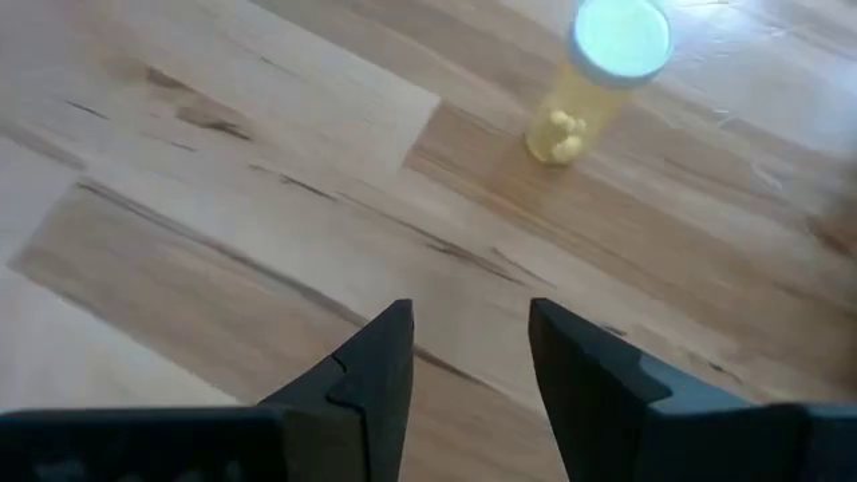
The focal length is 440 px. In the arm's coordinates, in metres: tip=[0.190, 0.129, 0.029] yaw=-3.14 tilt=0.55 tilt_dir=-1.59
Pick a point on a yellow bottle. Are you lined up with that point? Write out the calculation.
Yellow bottle: at (620, 47)
Going straight down, the gripper lands at: (465, 318)
Error right in the image ≈ 0.035 m
Error up in the image ≈ 0.066 m
Image right, in the arm's axes = (cos(yaw), sin(yaw)) = (cos(-3.14), sin(-3.14)) = (-1.000, -0.002)
Image up, in the arm's axes = (-sin(yaw), cos(yaw)) = (0.002, -1.000)
Move = error right · image right + error up · image up = 0.035 · (-1.000, -0.002) + 0.066 · (0.002, -1.000) = (-0.035, -0.066) m
Goal = tip + move = (0.190, 0.129) + (-0.035, -0.066) = (0.155, 0.063) m
Distance to move = √((-0.035)² + (-0.066)²) = 0.075 m
Lined up (within 0.02 m)? 0.075 ≥ 0.02, so no
